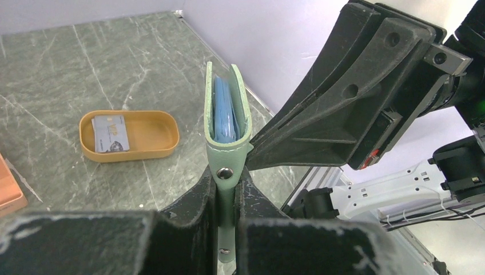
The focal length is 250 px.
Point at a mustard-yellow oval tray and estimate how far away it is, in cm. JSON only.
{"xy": [152, 129], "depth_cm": 57.5}
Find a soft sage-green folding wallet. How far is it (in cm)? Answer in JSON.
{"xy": [226, 154], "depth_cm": 9.5}
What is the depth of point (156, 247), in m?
0.036
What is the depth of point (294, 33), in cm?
70.0
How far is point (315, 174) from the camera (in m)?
0.751
